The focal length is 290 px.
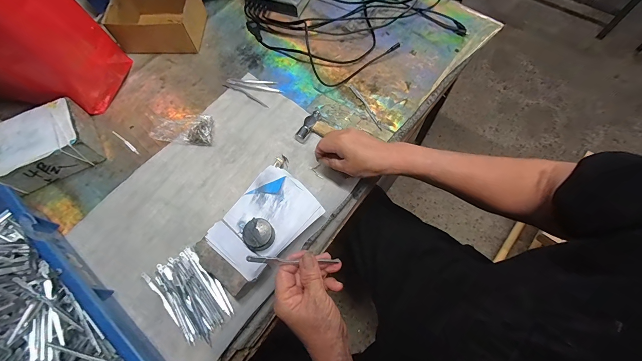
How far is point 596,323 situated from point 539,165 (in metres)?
0.201

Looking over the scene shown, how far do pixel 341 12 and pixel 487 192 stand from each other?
475 mm

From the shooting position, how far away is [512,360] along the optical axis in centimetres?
21.0

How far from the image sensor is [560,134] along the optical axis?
3.376 ft

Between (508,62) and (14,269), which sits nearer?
(14,269)

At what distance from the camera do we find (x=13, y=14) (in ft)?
1.219

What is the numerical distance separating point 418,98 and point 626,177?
322 mm

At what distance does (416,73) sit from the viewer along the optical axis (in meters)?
0.540

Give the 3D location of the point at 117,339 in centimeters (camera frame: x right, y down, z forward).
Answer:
(-22.3, 17.3, 32.2)

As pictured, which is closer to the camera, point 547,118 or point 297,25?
point 297,25

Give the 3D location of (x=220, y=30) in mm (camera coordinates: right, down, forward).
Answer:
(-204, -304, 598)

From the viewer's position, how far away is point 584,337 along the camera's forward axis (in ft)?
0.602

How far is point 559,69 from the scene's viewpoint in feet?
3.694

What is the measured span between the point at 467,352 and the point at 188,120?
48.8 centimetres

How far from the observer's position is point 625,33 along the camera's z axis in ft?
3.630

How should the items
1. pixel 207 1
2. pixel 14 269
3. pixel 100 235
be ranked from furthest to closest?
pixel 207 1
pixel 100 235
pixel 14 269

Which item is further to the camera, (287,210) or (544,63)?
(544,63)

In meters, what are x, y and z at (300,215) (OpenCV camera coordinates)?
(-0.028, 0.048, 0.406)

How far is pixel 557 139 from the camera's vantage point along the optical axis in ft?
3.351

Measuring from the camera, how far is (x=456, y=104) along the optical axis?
44.21 inches

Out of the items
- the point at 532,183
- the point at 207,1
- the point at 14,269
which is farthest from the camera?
the point at 207,1

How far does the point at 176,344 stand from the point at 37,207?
1.035 feet

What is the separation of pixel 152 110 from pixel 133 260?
0.262 m
